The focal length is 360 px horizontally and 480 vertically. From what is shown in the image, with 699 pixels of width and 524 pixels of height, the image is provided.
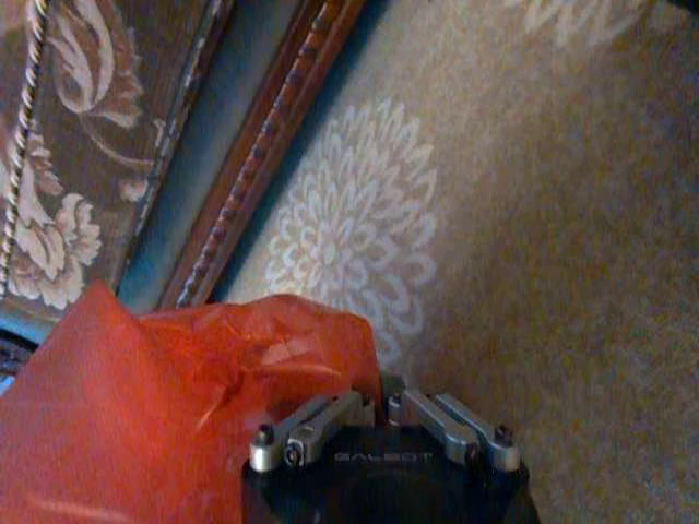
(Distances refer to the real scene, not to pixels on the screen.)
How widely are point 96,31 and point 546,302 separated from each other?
22.32 inches

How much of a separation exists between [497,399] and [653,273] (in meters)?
0.160

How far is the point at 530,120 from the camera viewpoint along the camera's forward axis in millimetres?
407

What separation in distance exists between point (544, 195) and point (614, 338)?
128 mm

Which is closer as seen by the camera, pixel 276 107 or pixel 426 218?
pixel 426 218

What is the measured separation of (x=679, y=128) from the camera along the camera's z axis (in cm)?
30.5

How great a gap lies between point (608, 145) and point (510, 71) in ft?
0.476

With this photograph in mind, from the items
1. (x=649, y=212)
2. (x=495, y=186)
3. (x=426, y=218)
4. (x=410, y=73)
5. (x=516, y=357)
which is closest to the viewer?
(x=649, y=212)

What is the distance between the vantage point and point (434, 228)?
0.476 m

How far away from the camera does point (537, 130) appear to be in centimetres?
39.8

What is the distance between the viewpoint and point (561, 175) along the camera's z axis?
0.369m

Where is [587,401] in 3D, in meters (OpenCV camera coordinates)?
(0.208, 0.088, 0.314)

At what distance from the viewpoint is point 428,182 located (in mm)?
499

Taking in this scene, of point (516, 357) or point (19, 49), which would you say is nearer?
point (516, 357)

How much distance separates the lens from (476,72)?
47.7cm

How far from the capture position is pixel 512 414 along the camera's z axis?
0.356 metres

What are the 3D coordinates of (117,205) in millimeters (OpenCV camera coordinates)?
(-356, -72, 535)
